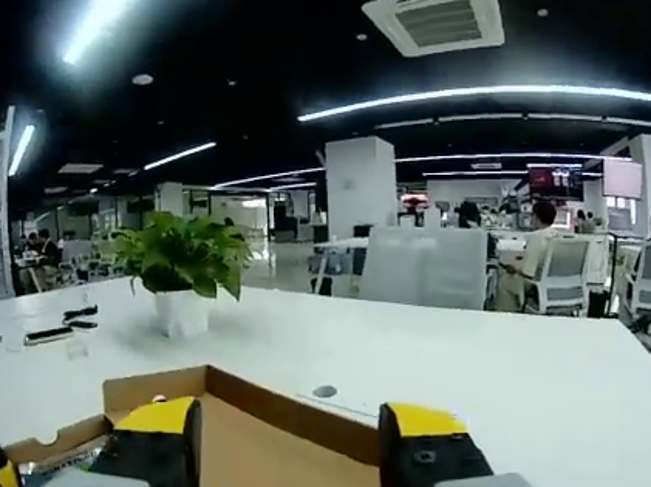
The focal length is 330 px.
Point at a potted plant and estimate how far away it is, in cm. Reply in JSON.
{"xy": [183, 257], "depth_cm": 75.2}
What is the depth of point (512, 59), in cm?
206.9
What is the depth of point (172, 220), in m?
0.759
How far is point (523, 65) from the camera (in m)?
2.102
